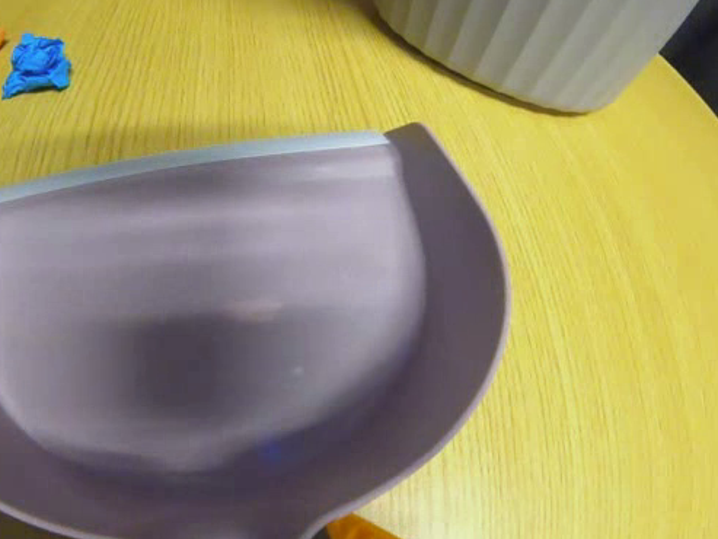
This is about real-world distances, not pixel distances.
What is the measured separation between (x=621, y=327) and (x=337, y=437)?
14.7 cm

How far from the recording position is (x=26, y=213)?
0.475 feet

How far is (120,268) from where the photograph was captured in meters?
0.152

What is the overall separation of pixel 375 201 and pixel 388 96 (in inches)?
3.60

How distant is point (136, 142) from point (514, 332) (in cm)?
18.8

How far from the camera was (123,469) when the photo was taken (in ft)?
0.397

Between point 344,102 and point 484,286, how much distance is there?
0.132 m

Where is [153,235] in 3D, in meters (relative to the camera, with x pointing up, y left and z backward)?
(0.016, 0.075, -0.160)

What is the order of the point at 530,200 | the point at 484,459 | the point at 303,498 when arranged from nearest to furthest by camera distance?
the point at 303,498
the point at 484,459
the point at 530,200

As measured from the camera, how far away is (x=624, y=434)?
0.560 feet

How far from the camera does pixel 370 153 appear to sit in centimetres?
18.4

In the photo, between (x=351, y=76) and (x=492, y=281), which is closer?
(x=492, y=281)

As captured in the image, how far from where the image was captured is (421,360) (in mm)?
155

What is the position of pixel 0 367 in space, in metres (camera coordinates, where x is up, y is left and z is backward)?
(-0.038, 0.124, -0.125)

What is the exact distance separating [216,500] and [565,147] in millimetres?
261

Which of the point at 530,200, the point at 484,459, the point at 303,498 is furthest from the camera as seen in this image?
the point at 530,200

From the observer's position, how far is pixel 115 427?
0.419ft

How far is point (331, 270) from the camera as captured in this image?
0.168m

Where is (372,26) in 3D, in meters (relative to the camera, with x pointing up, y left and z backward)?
(0.180, -0.020, -0.271)

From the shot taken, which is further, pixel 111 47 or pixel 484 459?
pixel 111 47

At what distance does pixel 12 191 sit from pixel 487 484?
22.1 centimetres

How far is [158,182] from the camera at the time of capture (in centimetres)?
16.1

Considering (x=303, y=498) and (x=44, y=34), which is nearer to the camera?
(x=303, y=498)
